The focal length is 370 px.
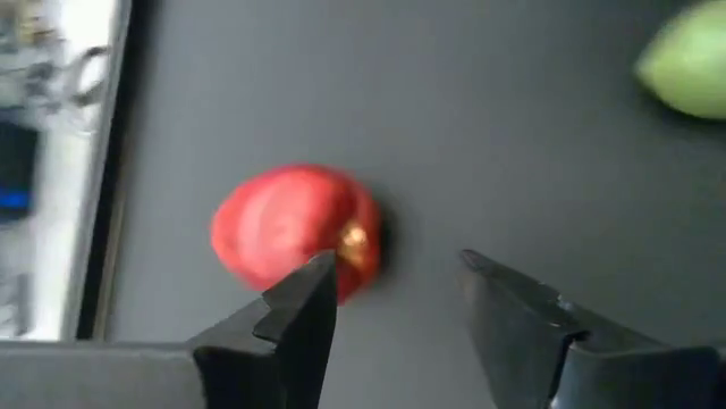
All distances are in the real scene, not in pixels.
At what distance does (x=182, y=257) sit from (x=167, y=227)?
0.093 feet

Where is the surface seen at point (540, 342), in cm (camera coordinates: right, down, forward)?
(3.1, 2.4, 6.5)

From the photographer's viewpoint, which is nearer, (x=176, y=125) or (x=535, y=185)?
(x=535, y=185)

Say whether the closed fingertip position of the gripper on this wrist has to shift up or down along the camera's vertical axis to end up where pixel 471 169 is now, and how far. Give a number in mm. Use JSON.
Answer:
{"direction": "up", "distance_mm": 40}

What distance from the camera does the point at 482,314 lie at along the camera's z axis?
0.091 meters

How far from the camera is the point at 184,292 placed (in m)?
0.270

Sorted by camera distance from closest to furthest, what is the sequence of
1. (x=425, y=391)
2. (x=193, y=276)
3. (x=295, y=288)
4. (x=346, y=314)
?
(x=295, y=288), (x=425, y=391), (x=346, y=314), (x=193, y=276)

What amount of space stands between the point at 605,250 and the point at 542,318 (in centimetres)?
13.2

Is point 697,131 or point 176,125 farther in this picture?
point 176,125

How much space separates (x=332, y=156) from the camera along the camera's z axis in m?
0.232

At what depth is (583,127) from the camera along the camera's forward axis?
178 mm

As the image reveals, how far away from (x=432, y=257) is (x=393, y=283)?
2.7 cm

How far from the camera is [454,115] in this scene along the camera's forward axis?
0.204 metres

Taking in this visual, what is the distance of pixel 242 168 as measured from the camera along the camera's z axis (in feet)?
0.851

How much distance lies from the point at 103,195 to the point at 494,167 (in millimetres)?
305

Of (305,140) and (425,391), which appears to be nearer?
(425,391)

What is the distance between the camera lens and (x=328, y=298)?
8.8 centimetres

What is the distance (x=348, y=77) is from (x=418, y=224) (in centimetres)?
10.3

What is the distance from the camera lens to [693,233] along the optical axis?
0.518 feet

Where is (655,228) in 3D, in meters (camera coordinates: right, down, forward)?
(0.130, 0.009, 0.163)

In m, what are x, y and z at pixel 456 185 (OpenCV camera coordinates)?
(0.049, -0.012, 0.200)

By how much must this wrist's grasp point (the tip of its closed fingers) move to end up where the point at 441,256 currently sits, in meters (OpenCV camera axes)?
(0.031, 0.007, 0.090)

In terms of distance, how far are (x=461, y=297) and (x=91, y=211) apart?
0.297 metres

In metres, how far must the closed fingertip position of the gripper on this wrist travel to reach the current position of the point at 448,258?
0.095

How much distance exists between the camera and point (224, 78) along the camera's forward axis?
27.5 centimetres

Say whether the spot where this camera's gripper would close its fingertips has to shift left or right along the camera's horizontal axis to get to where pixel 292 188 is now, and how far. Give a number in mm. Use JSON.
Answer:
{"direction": "left", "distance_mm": 43}

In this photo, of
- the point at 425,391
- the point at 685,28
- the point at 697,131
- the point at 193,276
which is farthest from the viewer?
the point at 193,276
